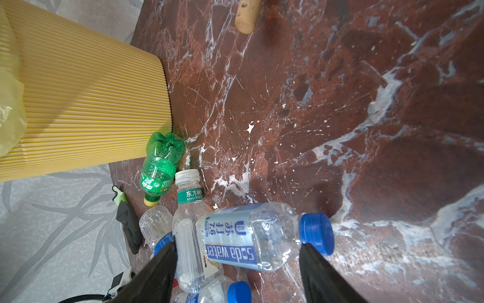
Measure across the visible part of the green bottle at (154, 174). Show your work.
True size ≈ 15.5 cm
Edges: (144, 201), (172, 133)
Size in the image = √((172 - 144)² + (201 - 133)²) = 74 px
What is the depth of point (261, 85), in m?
0.21
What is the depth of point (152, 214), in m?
0.35
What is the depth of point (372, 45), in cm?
13.9
